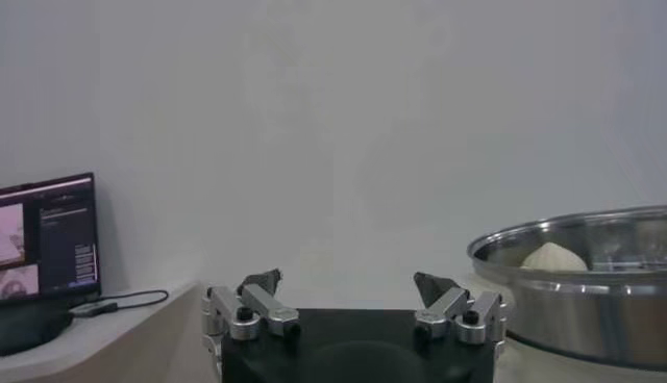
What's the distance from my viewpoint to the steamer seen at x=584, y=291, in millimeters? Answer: Approx. 269mm
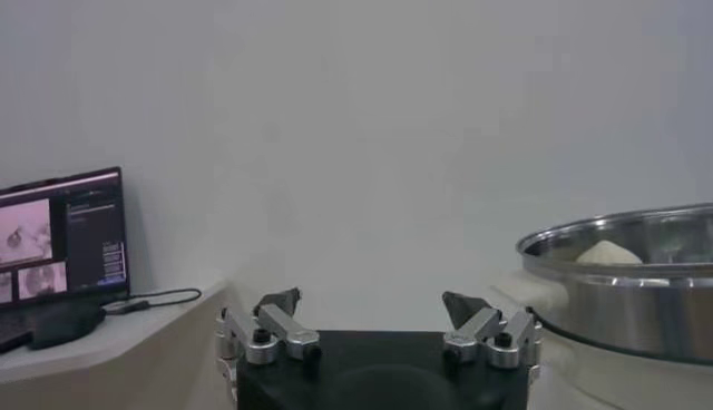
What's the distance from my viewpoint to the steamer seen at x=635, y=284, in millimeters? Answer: Approx. 278mm
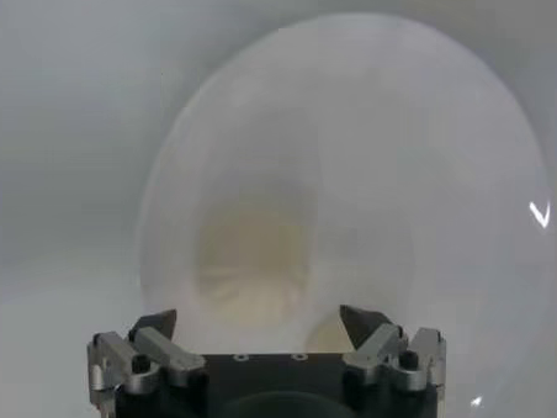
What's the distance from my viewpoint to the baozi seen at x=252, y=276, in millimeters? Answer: Approx. 274mm
